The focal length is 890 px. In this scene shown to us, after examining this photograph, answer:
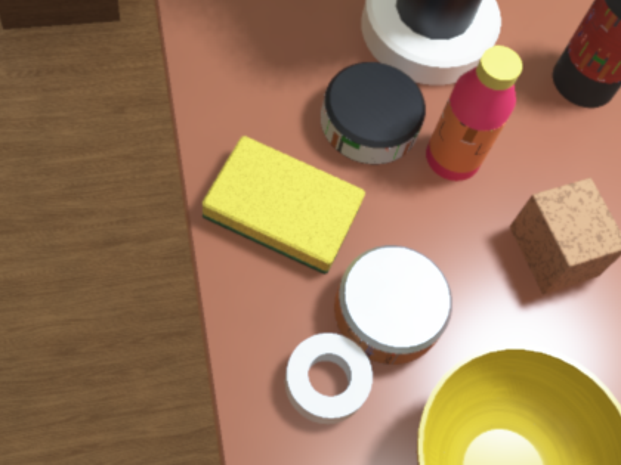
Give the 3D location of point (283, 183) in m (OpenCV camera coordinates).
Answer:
(-0.021, -0.038, 0.694)

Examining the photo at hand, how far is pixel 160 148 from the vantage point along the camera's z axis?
180.1 centimetres

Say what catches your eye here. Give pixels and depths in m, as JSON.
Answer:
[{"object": "bowl", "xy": [530, 462], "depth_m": 0.645}, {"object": "box", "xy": [568, 235], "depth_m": 0.665}, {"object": "sponge", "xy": [283, 204], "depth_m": 0.687}]

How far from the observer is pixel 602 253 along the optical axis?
66.2cm

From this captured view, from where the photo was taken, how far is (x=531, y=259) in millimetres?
708

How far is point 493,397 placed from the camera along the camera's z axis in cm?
65.1

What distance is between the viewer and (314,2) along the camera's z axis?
807 mm

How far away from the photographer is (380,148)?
712 mm

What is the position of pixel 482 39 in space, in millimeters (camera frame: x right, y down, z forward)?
(151, -169, 767)

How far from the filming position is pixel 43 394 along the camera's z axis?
1568mm

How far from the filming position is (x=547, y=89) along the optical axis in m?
0.80
